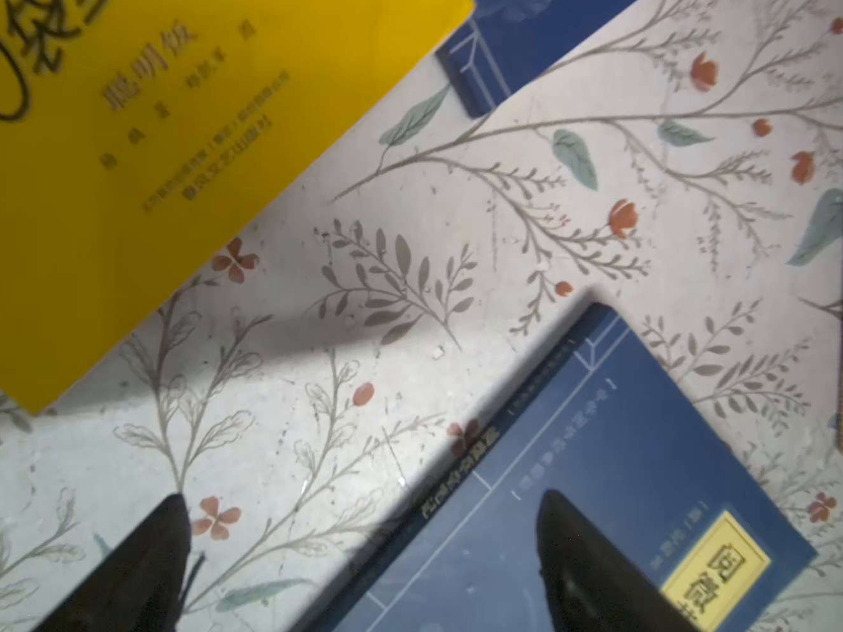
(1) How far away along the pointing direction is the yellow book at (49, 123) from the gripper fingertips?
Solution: About 3.8 centimeters.
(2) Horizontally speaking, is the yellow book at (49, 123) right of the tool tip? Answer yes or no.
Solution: No.
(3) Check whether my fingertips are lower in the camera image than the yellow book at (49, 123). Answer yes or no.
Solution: Yes.
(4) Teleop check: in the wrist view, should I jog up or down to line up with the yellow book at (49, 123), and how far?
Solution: Up by 7.3 centimeters.
